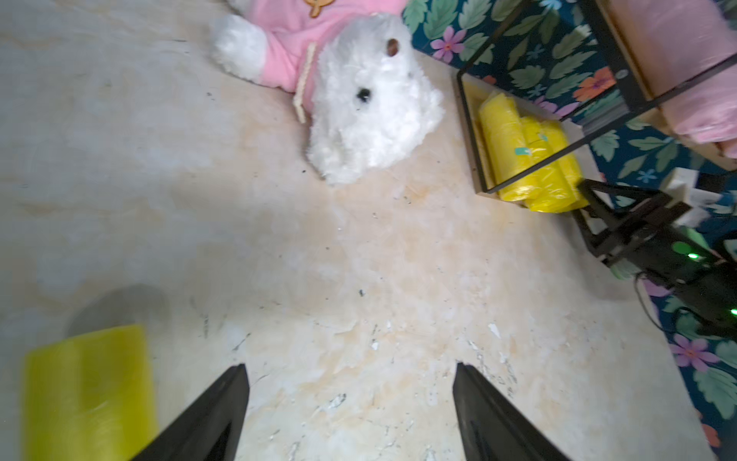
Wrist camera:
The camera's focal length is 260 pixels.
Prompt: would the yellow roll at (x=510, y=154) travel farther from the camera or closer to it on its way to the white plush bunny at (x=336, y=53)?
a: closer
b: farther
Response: a

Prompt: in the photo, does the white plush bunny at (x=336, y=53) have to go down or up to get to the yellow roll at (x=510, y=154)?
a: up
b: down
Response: b

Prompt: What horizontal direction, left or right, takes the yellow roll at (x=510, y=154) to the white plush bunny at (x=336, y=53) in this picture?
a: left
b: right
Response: a

